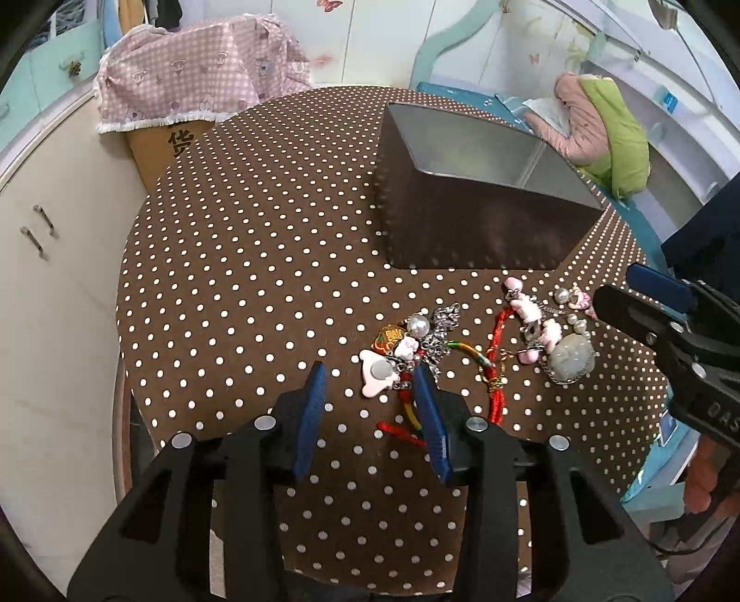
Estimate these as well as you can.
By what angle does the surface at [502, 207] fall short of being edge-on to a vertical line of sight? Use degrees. 0
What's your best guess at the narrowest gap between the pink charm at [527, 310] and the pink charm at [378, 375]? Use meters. 0.084
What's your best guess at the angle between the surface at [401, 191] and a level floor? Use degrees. 87
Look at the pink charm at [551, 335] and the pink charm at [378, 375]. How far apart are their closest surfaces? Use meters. 0.091
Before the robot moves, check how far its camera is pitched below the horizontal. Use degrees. 58
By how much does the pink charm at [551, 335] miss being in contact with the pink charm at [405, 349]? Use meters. 0.081
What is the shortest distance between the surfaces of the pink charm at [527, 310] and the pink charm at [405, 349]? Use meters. 0.069
